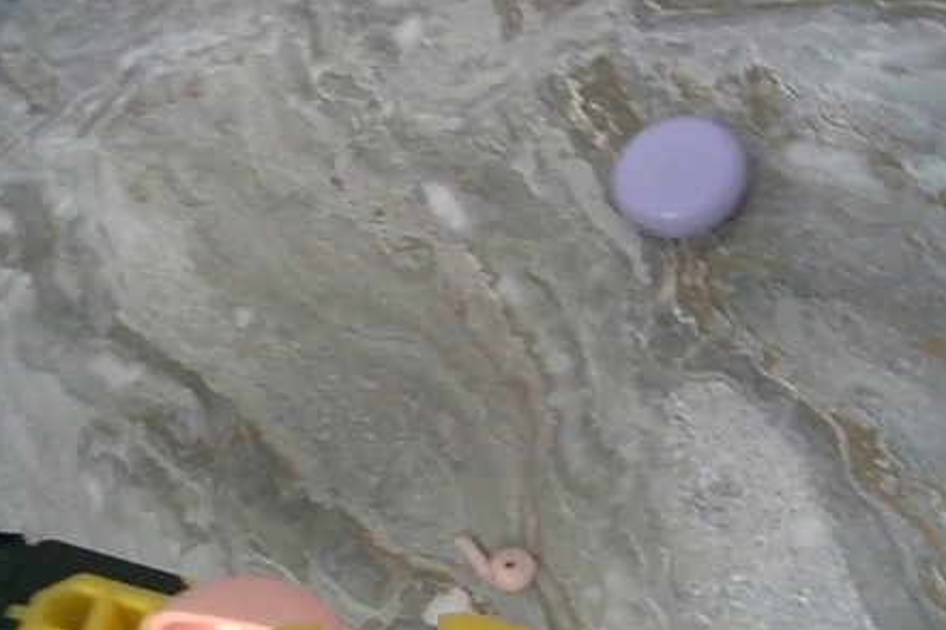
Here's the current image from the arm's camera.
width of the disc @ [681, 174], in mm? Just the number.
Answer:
50
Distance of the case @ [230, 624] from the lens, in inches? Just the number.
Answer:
6.9
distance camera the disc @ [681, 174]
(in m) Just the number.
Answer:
0.318
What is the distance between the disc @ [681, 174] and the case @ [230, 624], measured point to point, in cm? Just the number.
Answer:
23.9
